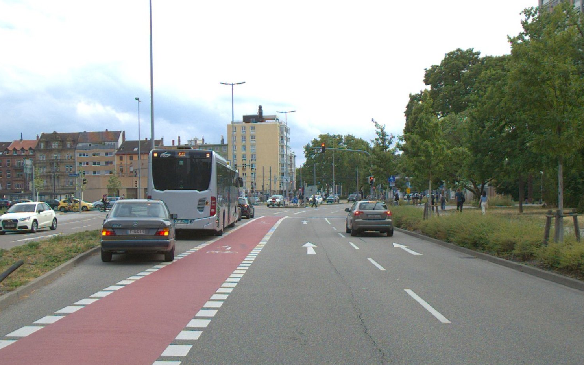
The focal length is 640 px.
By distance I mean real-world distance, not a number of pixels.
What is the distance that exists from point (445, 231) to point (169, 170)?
393 inches

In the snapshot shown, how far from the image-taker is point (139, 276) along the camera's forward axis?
12290 mm

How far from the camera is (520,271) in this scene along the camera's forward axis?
13.6m

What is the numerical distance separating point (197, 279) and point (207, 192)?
11089 mm

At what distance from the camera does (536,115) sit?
1444cm

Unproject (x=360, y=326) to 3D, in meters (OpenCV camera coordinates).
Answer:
(0.83, 1.66, 7.68)

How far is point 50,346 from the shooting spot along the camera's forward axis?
6495 mm

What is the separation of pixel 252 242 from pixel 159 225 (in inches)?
337

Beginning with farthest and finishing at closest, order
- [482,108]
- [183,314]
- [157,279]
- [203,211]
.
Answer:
[482,108]
[203,211]
[157,279]
[183,314]

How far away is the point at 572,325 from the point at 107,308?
19.9 feet

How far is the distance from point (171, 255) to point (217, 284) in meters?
4.20

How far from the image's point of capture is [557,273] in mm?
12149

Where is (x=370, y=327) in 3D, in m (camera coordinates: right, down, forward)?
(0.94, 1.65, 7.56)

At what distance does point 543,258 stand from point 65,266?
9.94m

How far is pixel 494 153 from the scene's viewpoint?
4023cm

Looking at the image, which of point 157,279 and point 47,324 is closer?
point 47,324

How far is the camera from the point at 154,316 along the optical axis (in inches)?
324

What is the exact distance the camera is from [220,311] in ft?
28.0

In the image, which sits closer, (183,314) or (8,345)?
(8,345)

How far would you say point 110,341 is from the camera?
6.74m

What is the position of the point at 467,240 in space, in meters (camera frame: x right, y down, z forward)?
(5.18, 1.63, 18.79)

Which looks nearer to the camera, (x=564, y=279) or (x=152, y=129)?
(x=564, y=279)

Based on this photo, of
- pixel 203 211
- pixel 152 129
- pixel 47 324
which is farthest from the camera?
pixel 152 129
